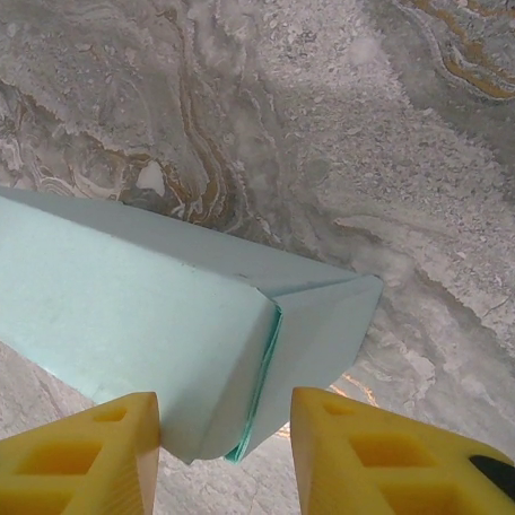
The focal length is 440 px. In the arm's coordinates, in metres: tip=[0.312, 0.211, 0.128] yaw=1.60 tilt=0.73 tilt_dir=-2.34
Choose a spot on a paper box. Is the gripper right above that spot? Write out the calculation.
Paper box: pixel (96, 299)
Spot straight below the gripper: (226, 411)
Error right in the picture ≈ -0.039 m
Error up in the picture ≈ 0.023 m
Picture right, in the arm's axes = (cos(yaw), sin(yaw)) = (cos(1.60), sin(1.60)) = (-0.029, 1.000)
Picture up, in the arm's axes = (-sin(yaw), cos(yaw)) = (-1.000, -0.029)
Move = error right × picture right + error up × picture up = -0.039 × (-0.029, 1.000) + 0.023 × (-1.000, -0.029) = (-0.022, -0.040) m
Goal = tip + move = (0.312, 0.211) + (-0.022, -0.040) = (0.290, 0.171) m
Length of the move = √((-0.022)² + (-0.040)²) = 0.046 m
Lined up (within 0.02 m)? 0.046 ≥ 0.02, so no
